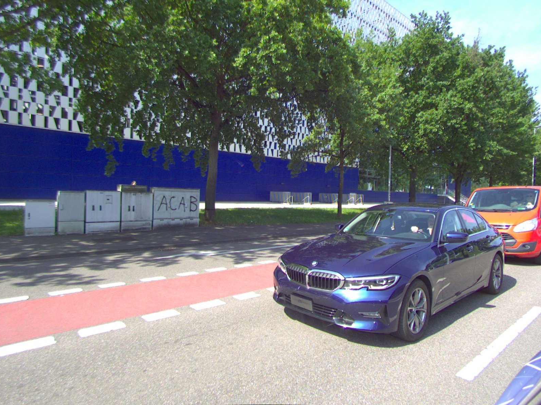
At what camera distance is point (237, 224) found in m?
16.0

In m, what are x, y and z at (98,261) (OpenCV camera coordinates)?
(-4.05, 1.34, 7.89)

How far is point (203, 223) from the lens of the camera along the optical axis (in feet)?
49.1

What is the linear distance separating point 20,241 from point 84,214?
227 centimetres

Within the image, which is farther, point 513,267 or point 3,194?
point 3,194

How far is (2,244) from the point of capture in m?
9.01

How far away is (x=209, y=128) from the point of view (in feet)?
46.1

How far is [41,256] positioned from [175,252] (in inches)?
125

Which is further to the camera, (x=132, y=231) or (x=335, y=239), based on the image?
(x=132, y=231)

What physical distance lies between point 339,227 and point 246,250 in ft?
15.5

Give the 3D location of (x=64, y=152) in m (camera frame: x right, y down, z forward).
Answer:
(-14.58, -3.46, 23.63)

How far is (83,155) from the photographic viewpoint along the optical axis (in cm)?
2444

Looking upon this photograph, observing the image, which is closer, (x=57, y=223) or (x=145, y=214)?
(x=57, y=223)

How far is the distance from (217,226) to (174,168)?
15912 mm

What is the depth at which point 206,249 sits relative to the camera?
9948 millimetres

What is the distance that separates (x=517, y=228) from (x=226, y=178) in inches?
1056

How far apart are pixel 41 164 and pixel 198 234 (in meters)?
17.1

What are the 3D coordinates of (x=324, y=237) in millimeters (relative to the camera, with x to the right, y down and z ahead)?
(776, 489, 4834)

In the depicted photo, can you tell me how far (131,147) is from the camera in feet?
87.4

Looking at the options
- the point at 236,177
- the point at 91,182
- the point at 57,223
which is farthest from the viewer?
the point at 236,177

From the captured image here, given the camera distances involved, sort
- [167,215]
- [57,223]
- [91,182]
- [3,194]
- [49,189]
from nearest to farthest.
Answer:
1. [57,223]
2. [167,215]
3. [3,194]
4. [49,189]
5. [91,182]

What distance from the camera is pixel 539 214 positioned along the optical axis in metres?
8.07

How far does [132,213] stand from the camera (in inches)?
493
